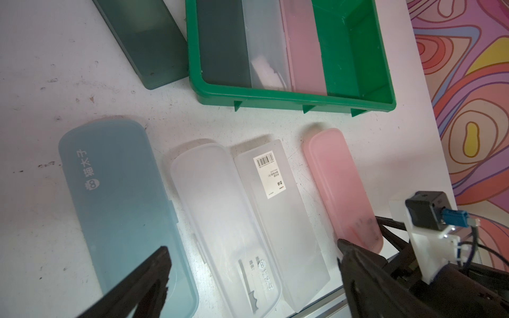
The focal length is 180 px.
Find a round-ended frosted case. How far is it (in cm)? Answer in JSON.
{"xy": [220, 220], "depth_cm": 21.9}
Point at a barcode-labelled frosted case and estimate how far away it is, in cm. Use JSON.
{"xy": [278, 214], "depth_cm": 24.3}
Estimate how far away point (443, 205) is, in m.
0.198
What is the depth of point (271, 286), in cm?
23.0
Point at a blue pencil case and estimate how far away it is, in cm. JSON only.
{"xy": [121, 209], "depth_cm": 17.7}
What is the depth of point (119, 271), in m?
0.170
